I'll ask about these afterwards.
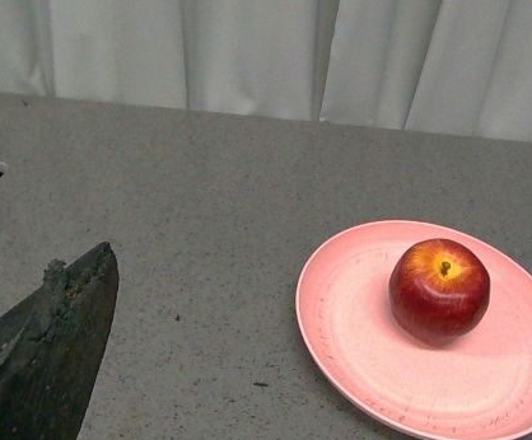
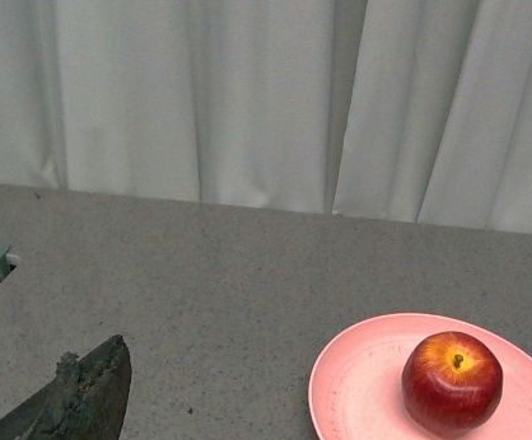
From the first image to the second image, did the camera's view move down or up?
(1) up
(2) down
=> 1
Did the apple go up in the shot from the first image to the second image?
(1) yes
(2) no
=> 2
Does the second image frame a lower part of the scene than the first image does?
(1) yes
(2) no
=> 2
